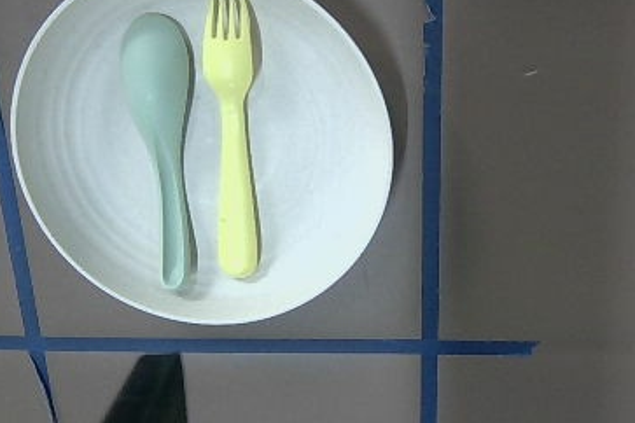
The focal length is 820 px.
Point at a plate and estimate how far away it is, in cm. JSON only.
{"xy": [322, 145], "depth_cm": 44.2}
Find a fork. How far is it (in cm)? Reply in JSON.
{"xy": [228, 34], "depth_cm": 41.3}
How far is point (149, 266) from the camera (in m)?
0.461
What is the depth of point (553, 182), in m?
0.442
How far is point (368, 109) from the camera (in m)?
0.425
